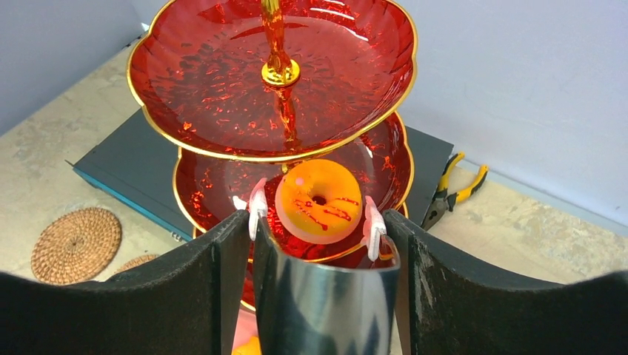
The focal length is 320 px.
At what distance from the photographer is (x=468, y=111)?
447mm

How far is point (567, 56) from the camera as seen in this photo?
338 millimetres

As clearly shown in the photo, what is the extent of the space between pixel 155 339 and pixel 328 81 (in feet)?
0.511

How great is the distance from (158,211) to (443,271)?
1.283ft

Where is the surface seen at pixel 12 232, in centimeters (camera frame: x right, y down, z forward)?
(-41.2, 6.7, 42.6)

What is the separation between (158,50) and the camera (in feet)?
0.608

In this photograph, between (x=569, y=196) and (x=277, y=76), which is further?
(x=569, y=196)

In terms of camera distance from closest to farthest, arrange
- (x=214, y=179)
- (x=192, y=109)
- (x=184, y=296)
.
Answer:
(x=184, y=296)
(x=192, y=109)
(x=214, y=179)

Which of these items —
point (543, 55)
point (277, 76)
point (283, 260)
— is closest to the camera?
point (283, 260)

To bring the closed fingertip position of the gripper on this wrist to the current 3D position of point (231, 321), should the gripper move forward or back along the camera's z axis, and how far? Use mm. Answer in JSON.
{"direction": "back", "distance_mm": 35}

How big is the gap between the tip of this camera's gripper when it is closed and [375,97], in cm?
6.9

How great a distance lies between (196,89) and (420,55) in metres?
0.338

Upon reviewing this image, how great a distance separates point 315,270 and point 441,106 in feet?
1.403

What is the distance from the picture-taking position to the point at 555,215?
1.441 feet

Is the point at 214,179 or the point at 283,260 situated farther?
the point at 214,179

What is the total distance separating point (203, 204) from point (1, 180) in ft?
1.434

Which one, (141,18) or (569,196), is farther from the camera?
(141,18)

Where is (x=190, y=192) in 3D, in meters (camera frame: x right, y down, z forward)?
(-0.100, 0.008, 0.249)

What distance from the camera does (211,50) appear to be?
7.76 inches

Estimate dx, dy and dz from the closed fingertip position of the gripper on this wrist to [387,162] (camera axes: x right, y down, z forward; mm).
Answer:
(58, -32, 119)

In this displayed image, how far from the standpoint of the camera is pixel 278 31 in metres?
0.174

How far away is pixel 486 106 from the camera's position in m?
0.427

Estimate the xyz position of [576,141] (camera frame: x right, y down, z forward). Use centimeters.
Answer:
(32.2, -5.2, 39.9)

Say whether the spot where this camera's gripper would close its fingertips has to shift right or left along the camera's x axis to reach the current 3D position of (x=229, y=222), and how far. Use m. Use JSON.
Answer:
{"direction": "left", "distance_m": 0.033}

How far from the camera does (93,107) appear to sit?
1.787 ft

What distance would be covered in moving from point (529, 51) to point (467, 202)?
0.658ft

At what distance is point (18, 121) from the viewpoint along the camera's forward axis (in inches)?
21.77
